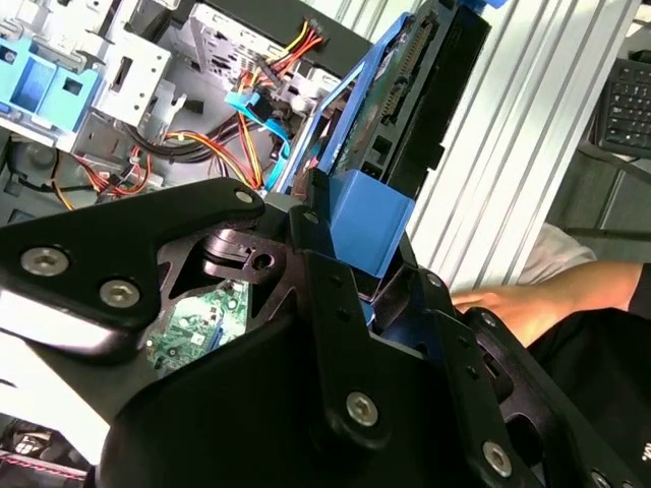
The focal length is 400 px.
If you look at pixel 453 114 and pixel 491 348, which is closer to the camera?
pixel 491 348

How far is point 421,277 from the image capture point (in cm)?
12.7

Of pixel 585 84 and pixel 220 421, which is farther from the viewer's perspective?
pixel 585 84

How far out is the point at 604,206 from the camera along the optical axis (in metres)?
1.474

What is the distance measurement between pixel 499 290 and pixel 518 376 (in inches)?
18.87

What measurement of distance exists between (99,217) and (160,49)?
26.4 centimetres

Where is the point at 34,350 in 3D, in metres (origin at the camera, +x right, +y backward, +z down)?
(-0.045, -0.062, 0.017)

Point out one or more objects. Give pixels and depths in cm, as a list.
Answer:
- disk (392, 133): 13.6 cm

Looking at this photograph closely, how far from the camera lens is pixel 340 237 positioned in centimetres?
13.1

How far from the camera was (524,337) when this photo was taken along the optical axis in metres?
0.508

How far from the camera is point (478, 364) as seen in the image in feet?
0.299

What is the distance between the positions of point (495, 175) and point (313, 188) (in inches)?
18.75

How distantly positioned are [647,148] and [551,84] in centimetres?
28.7

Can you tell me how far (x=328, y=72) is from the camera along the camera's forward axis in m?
0.315

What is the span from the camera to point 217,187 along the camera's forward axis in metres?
0.108

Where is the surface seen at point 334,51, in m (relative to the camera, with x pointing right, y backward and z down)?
(0.008, -0.308, -0.147)

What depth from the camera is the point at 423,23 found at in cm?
14.0

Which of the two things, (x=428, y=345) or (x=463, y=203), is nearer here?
(x=428, y=345)
